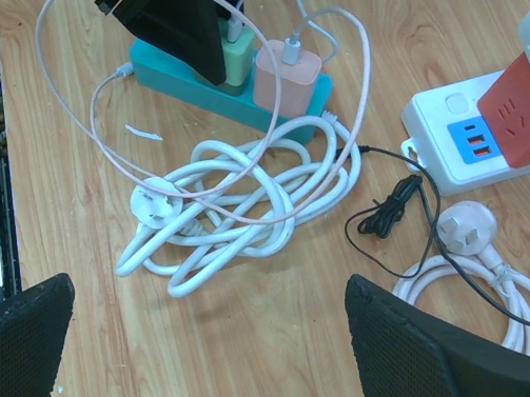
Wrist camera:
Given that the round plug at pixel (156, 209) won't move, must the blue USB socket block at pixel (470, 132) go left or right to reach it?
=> left
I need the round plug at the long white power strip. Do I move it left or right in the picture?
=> right
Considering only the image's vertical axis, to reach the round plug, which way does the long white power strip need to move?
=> down
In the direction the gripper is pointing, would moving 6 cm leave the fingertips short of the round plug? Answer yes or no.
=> Yes
